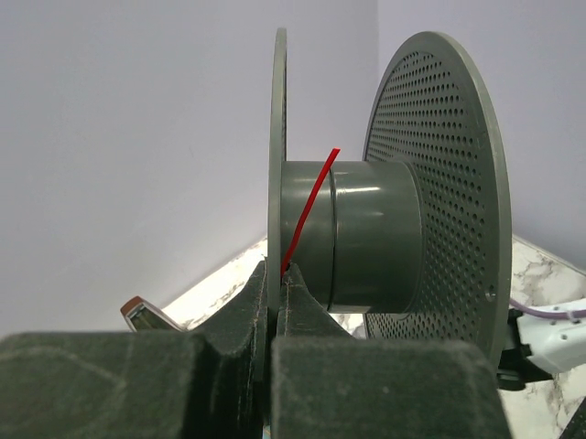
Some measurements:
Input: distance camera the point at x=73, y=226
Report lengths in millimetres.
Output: It's roughly 628 millimetres from the lens.
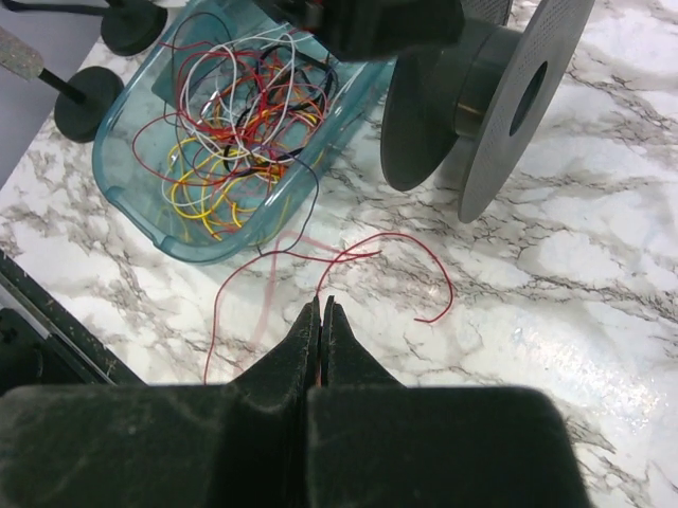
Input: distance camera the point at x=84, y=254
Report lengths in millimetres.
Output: It's roughly 535 millimetres from the lens.
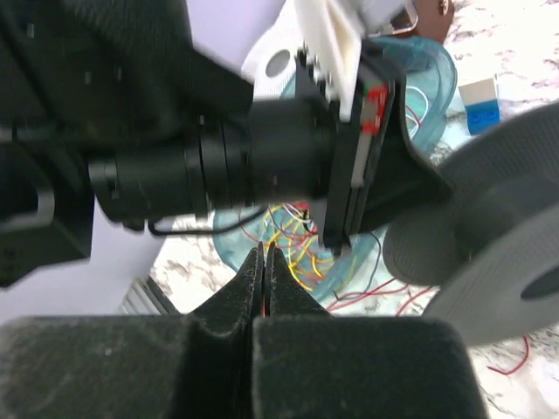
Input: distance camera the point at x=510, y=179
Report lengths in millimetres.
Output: It's roughly 219 millimetres from the lens.
